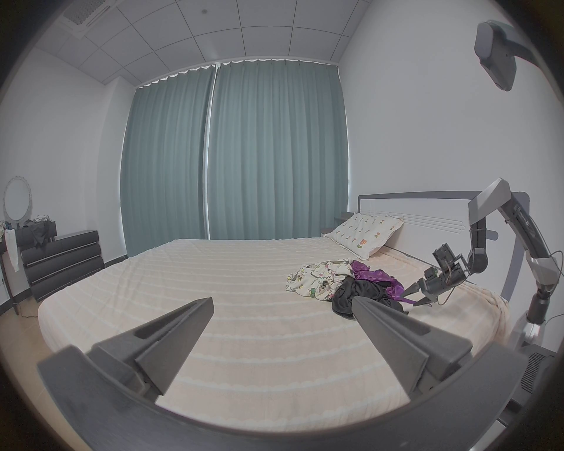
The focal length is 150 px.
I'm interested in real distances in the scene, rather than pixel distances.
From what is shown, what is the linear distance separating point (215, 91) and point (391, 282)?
8.694 feet

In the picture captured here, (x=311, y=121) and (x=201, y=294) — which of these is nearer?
(x=201, y=294)

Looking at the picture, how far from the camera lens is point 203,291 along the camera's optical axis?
1.892 feet

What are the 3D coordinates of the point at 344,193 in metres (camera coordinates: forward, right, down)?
(1.855, 0.804, -0.406)

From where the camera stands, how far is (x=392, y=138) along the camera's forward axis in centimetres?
95.3

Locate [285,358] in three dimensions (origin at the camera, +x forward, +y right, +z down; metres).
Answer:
(0.297, 0.011, 0.324)

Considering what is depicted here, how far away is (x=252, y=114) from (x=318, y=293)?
2.047 metres

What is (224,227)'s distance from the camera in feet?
6.003

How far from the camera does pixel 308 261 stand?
943 mm

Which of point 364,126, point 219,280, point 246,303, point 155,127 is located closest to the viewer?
point 246,303

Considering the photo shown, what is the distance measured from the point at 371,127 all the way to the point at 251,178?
4.659ft

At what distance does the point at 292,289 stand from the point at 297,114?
6.522 feet

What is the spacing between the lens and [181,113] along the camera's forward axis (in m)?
1.554

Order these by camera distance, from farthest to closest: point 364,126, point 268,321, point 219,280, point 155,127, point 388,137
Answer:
point 155,127
point 364,126
point 388,137
point 219,280
point 268,321

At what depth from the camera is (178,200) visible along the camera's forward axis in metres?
1.741

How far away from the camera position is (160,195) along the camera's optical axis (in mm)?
1715

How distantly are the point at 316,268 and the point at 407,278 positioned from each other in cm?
49.7

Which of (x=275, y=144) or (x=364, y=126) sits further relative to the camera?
(x=275, y=144)

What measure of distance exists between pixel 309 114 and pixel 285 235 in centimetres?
158.5

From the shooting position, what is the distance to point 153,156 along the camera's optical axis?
1620 millimetres

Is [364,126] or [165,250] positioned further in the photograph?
[364,126]

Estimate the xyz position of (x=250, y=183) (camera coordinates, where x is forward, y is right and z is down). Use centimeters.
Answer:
(176.8, -37.5, -50.7)

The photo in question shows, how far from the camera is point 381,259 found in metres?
0.907
